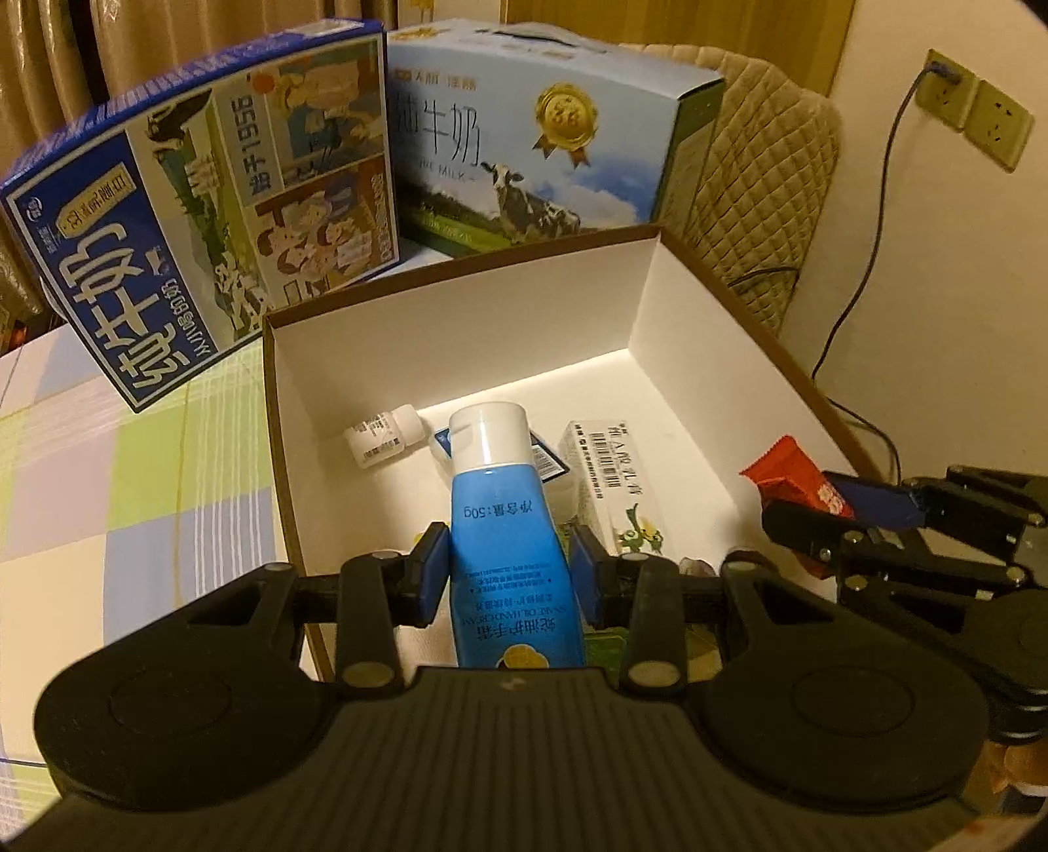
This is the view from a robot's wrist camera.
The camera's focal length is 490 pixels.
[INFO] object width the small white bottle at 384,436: 27 millimetres
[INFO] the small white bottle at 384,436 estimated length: 47 millimetres
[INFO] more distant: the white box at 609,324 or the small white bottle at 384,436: the white box
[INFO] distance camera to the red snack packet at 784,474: 177 millimetres
